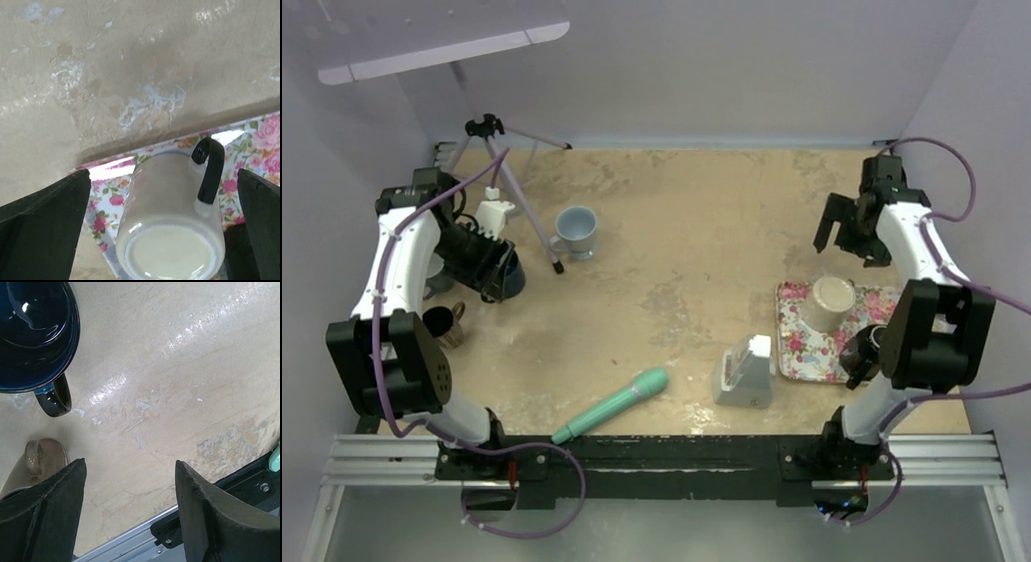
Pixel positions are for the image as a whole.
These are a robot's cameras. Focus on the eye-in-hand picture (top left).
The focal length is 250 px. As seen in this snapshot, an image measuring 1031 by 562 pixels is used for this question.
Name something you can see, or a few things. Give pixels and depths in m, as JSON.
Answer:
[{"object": "cream mug", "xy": [173, 227], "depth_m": 0.174}]

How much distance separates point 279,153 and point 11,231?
9.06 inches

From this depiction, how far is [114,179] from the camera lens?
0.872ft

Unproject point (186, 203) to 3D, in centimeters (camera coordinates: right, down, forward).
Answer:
(3.4, 4.6, 18.0)

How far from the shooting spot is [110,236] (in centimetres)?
30.0

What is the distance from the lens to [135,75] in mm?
221

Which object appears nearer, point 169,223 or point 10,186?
point 169,223

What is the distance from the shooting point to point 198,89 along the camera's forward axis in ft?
0.719

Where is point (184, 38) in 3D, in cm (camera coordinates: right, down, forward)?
(3.7, -8.3, 20.4)

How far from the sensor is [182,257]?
18.4 centimetres

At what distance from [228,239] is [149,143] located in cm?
13.8

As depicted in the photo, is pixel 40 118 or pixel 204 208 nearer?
pixel 204 208

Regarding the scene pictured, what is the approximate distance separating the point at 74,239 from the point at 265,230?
0.087 m

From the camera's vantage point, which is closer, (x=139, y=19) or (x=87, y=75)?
(x=139, y=19)

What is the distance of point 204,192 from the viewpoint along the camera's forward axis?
0.174m

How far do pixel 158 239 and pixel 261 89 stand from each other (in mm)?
151

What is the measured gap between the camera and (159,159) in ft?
0.780

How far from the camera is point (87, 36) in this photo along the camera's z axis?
0.699 ft
